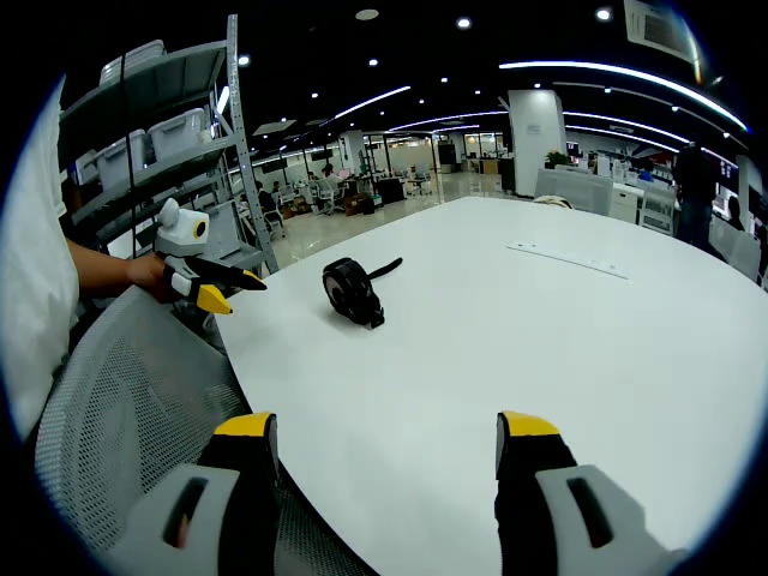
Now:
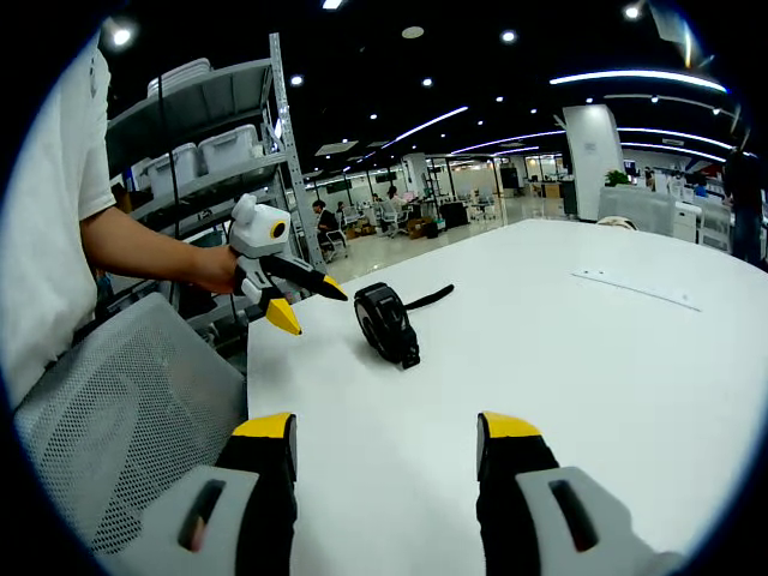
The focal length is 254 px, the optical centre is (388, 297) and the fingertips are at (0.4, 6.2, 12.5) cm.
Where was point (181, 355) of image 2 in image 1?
[167, 343]
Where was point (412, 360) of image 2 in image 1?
[378, 320]
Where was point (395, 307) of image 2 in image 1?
[362, 277]
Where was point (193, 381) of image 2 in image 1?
[187, 362]
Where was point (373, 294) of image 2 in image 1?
[342, 267]
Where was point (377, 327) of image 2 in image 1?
[347, 294]
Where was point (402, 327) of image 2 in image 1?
[367, 294]
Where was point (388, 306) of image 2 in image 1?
[356, 277]
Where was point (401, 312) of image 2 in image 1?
[366, 281]
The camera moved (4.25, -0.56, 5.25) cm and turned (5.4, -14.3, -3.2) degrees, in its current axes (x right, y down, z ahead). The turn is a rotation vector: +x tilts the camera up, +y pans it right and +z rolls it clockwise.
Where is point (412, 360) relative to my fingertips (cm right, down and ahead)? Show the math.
Same point in image 1: (378, 320)
Lens distortion: small
Without the rotation = (378, 320) rotated by (-5.4, 14.3, 3.2) degrees = (440, 346)
Disparity in x = 440 − 412 = 28 px
Pixels from centre = 440 − 388 = 52 px
Depth = (focal length × move right − pixels from centre × move ahead) ÷ disparity = (254 × 4.25 − 52 × 5.25) ÷ 28 = (1079.5 − 273) ÷ 28 = 806.5 ÷ 28 = 28.8 cm
Right of the camera ≈ 2.8 cm
Down from the camera ≈ 7.4 cm
Offset = (right, down, depth) − fingertips = (2.8, 7.4, 28.8) − (0.4, 6.2, 12.5) = (2.4, 1.2, 16.3) cm
Is that point where the fingertips would close? no
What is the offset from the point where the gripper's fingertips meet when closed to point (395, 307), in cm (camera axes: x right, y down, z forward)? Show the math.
Same point in image 1: (362, 277)
Lens distortion: small
Without the rotation = (362, 277) rotated by (-5.4, 14.3, 3.2) degrees = (426, 301)
Disparity in x = 426 − 395 = 31 px
Pixels from centre = 426 − 388 = 38 px
Depth = (focal length × move right − pixels from centre × move ahead) ÷ disparity = (254 × 4.25 − 38 × 5.25) ÷ 31 = (1079.5 − 199.5) ÷ 31 = 880 ÷ 31 = 28.4 cm
Right of the camera = (x − centre x) × depth ÷ focal length = (395 − 388) × 28.4 ÷ 254 = 0.8 cm
Down from the camera = (y − centre y) × depth ÷ focal length = (307 − 297) × 28.4 ÷ 254 = 1.1 cm
Offset = (right, down, depth) − fingertips = (0.8, 1.1, 28.4) − (0.4, 6.2, 12.5) = (0.4, -5.1, 15.9) cm
Is that point where the fingertips would close? no
